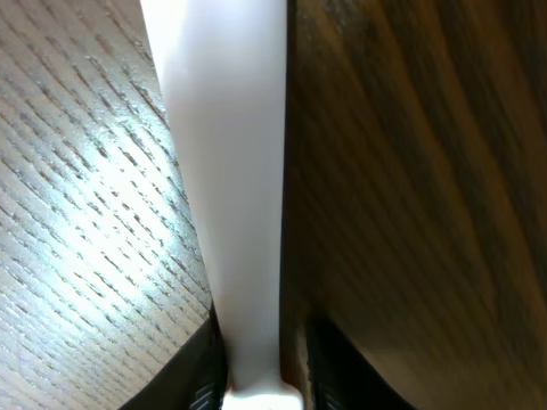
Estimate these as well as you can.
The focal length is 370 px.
| distance from camera to the spot at (83, 91) (centimetres) | 6.7 |
| the spot at (275, 370) camera distance (centimetres) | 9.7 |
| larger camera distance the spot at (267, 67) or the spot at (115, 264) | spot at (115, 264) |
